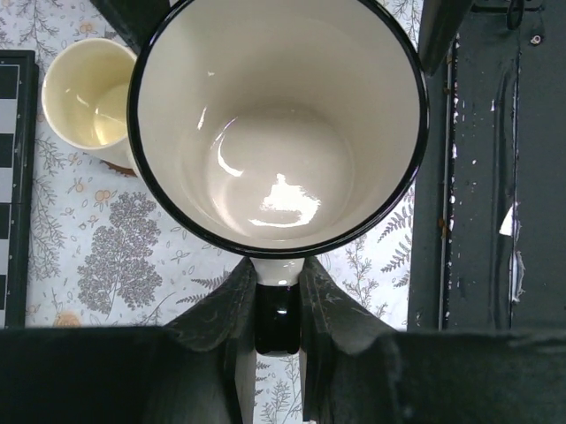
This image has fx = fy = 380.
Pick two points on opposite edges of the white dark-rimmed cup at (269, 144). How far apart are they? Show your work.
Physical size ≈ 8.5 cm
Edge pixels: (139, 55), (379, 219)
Apparent size = √((379 - 139)² + (219 - 55)²) = 291 px
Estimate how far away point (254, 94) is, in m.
0.15
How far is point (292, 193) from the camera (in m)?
0.15
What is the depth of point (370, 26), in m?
0.12
